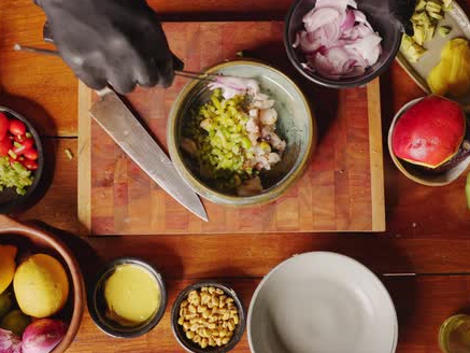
Can I get the width of the chef's knife @ (143, 149)?
3.7 centimetres
Is the small white bowl @ (416, 171) more than 20 centimetres wide, edge to edge? (Y/N)
N
Can you tell how far the small white bowl @ (416, 171) is from the camera?
100.3 centimetres
Could you tell me the width of the ceramic bowl of ceviche @ (241, 133)?
17.9 centimetres
